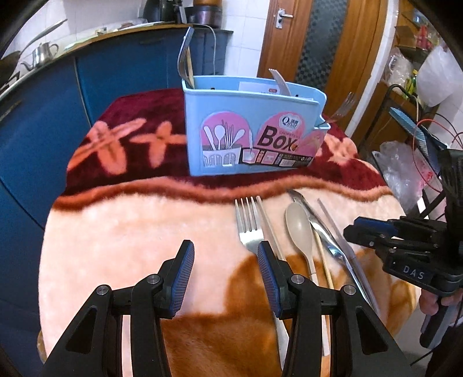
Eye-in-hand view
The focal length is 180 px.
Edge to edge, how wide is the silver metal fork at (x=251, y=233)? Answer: Roughly 2.4 cm
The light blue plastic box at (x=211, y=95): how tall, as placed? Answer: Roughly 10.3 cm
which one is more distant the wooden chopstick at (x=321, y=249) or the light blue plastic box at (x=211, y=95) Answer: The wooden chopstick
